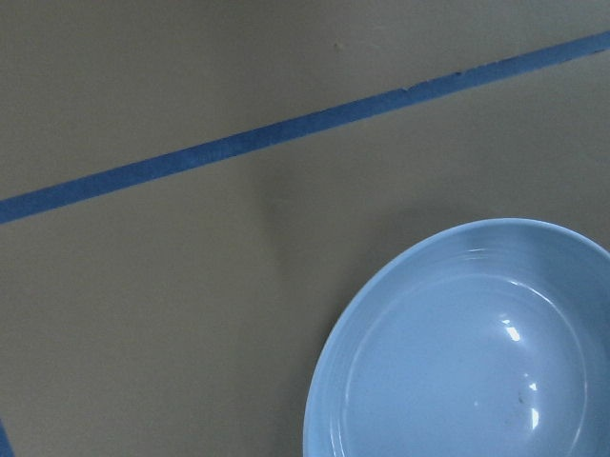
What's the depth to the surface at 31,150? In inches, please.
7.6 in

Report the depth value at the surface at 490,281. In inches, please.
8.9 in

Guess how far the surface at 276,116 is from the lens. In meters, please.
0.213 m

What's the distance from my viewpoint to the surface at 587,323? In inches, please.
9.0 in

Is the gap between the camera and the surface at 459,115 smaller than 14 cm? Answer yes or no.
no

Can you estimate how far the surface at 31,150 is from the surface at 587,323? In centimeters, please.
28.0 cm

